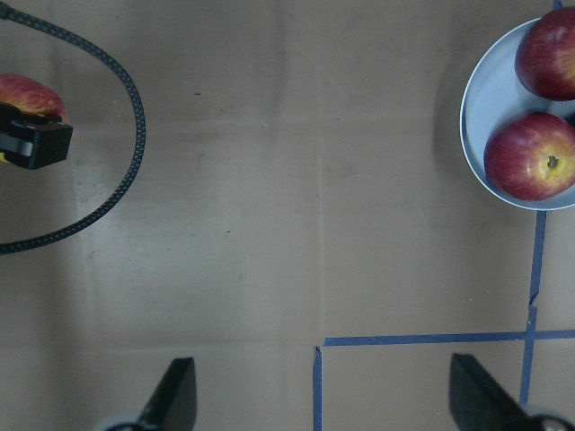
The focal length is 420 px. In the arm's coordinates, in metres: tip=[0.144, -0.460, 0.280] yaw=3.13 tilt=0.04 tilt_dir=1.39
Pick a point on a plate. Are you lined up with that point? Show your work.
Plate: at (496, 98)
Spot straight below the gripper: (303, 236)
Gap right in the picture: about 0.189 m
Gap up in the picture: about 0.136 m
Picture right, in the arm's axes = (cos(yaw), sin(yaw)) = (cos(3.13), sin(3.13)) = (-1.000, 0.012)
Picture up, in the arm's axes = (-sin(yaw), cos(yaw)) = (-0.012, -1.000)
Move = gap right * picture right + gap up * picture up = 0.189 * (-1.000, 0.012) + 0.136 * (-0.012, -1.000) = (-0.191, -0.134) m
Target = tip + move = (0.144, -0.460) + (-0.191, -0.134) = (-0.047, -0.594) m
Distance to move = sqrt((-0.191)^2 + (-0.134)^2) = 0.233 m
Lined up (within 0.02 m)? 0.233 >= 0.02, so no
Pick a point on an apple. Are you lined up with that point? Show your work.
Apple: at (530, 153)
Spot straight below the gripper: (303, 236)
Gap right in the picture: about 0.194 m
Gap up in the picture: about 0.082 m
Picture right, in the arm's axes = (cos(yaw), sin(yaw)) = (cos(3.13), sin(3.13)) = (-1.000, 0.012)
Picture up, in the arm's axes = (-sin(yaw), cos(yaw)) = (-0.012, -1.000)
Move = gap right * picture right + gap up * picture up = 0.194 * (-1.000, 0.012) + 0.082 * (-0.012, -1.000) = (-0.195, -0.080) m
Target = tip + move = (0.144, -0.460) + (-0.195, -0.080) = (-0.051, -0.540) m
Distance to move = sqrt((-0.195)^2 + (-0.080)^2) = 0.211 m
Lined up (within 0.02 m)? 0.211 >= 0.02, so no
